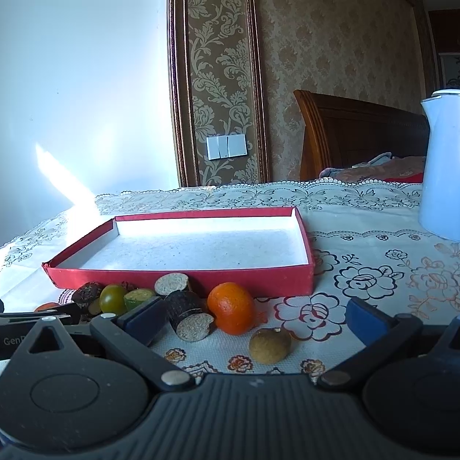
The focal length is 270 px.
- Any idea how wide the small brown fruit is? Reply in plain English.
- Something like 31 millimeters.
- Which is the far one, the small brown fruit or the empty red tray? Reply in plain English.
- The empty red tray lies farther out.
